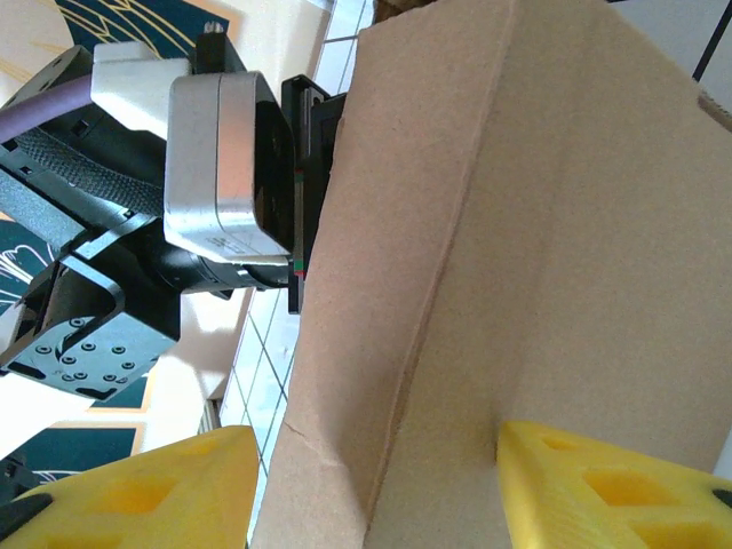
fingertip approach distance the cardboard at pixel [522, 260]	0.6 inches.
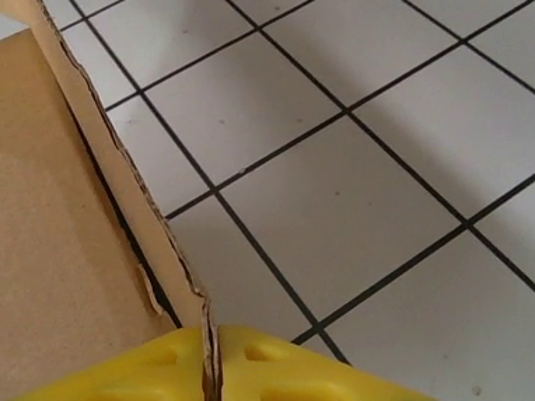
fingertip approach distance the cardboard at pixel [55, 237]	1.9 inches.
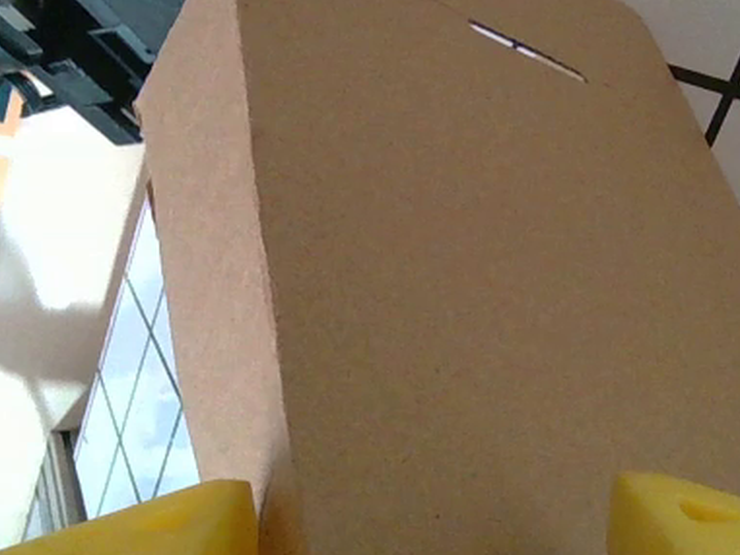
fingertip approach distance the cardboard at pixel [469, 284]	1.3 inches.
